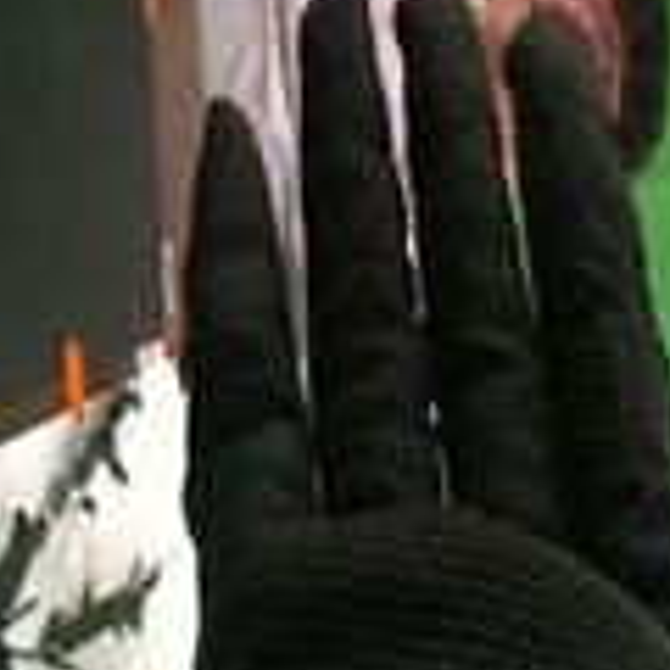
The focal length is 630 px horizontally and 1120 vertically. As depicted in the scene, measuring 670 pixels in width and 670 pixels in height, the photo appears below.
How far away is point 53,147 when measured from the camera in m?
0.264

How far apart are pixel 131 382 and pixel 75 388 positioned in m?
0.054

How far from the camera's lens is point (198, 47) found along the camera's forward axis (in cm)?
49.0

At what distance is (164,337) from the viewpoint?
376mm

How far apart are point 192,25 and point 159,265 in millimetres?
148

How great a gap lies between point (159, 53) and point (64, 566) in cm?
19.5

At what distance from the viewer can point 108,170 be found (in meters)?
0.313

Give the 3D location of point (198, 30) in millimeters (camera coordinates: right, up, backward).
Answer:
(-102, 130, -492)

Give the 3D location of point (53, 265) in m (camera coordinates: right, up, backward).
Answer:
(-0.105, 0.016, -0.262)

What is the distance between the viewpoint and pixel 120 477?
311 millimetres

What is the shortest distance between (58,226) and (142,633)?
12.0cm

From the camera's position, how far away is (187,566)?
39.3 centimetres

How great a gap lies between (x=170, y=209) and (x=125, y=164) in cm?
6.5

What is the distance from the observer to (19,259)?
240 millimetres

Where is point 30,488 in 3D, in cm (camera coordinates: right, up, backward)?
(-10.3, -2.9, -24.2)

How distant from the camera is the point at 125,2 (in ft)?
1.124

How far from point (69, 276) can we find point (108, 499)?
59mm

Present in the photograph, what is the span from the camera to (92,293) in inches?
11.56
